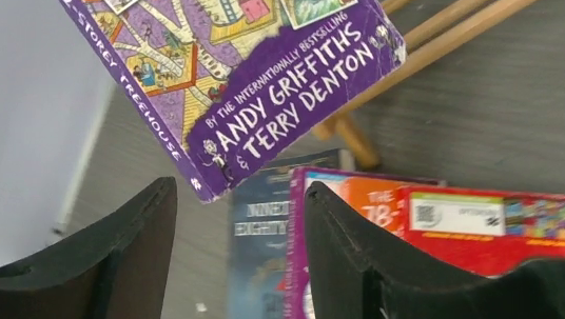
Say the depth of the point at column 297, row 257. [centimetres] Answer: Its depth is about 37.6cm.
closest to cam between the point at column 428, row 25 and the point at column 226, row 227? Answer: The closer one is the point at column 428, row 25.
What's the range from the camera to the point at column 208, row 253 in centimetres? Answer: It's about 55.8cm away.
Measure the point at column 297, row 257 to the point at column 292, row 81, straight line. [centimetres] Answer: About 19.4cm, straight-line.
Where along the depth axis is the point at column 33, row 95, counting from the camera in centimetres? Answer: Close to 71.1cm.
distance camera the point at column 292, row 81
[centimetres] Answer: Somewhere near 22.1cm.
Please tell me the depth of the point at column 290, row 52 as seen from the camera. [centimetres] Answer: Roughly 22.1cm.
